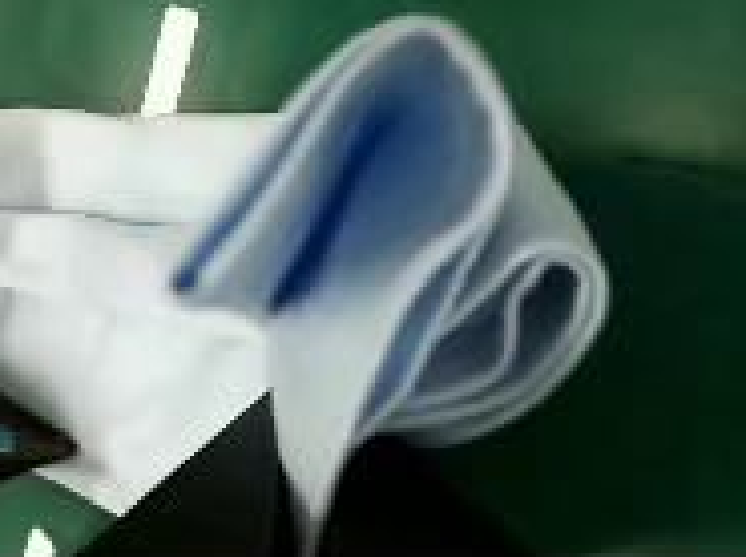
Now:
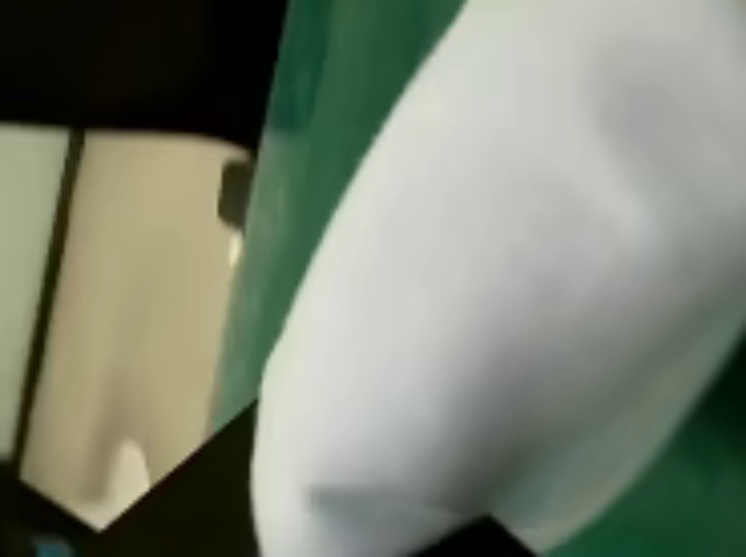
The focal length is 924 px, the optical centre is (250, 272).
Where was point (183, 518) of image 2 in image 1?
on the gripper
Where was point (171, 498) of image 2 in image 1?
on the gripper
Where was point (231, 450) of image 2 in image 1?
on the gripper
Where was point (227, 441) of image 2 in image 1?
on the gripper
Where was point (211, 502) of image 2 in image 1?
on the gripper
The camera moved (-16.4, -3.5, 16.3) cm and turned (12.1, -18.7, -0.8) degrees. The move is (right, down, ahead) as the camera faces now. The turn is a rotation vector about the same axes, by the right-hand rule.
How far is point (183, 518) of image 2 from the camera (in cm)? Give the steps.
Same point in image 1: it moves with the camera, so can't triangulate
Depth ≈ 11.3 cm
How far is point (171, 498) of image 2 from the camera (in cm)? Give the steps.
Same point in image 1: it moves with the camera, so can't triangulate
Depth ≈ 11.7 cm
